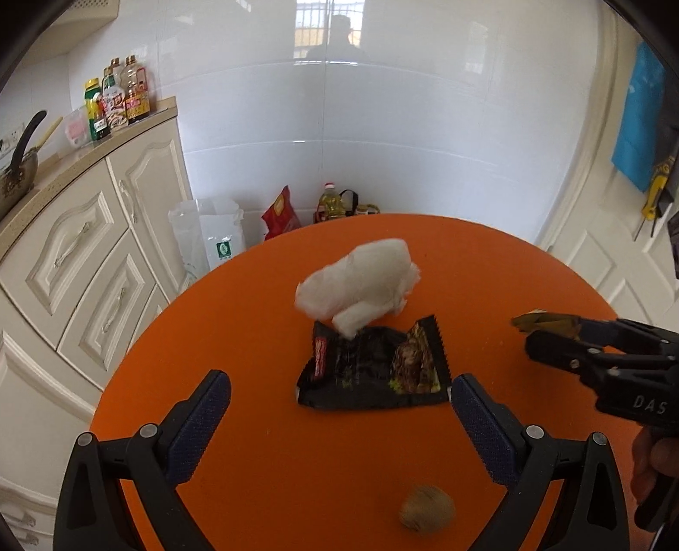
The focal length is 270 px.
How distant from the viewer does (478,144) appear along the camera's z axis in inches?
33.53

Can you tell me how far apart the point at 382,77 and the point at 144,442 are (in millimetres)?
1009

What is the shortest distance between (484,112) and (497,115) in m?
0.057

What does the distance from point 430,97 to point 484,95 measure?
8.55 inches

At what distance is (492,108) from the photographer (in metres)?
0.734

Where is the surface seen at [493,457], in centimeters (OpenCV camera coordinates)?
(5.5, 6.4, 6.6)

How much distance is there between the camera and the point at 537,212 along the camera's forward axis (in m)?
1.023

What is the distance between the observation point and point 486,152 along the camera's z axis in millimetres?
867

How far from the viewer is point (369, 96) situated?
0.774m

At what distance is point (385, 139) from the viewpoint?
35.05 inches

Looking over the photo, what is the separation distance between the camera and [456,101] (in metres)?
0.744

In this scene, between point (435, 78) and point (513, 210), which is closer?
point (435, 78)

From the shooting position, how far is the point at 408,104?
2.566ft

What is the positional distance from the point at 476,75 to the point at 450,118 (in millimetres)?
215

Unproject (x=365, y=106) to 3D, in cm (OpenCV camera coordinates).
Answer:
(9.2, -60.0, 80.1)

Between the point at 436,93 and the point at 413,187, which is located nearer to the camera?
the point at 436,93

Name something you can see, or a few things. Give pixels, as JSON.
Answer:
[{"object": "white door", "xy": [619, 237]}, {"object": "crumpled white tissue", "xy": [361, 280]}, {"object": "plastic bag", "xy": [206, 237]}, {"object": "small brown nut-like ball", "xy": [427, 509]}, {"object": "oil bottle", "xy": [331, 203]}, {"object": "round orange table", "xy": [262, 323]}]

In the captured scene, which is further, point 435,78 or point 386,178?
point 386,178
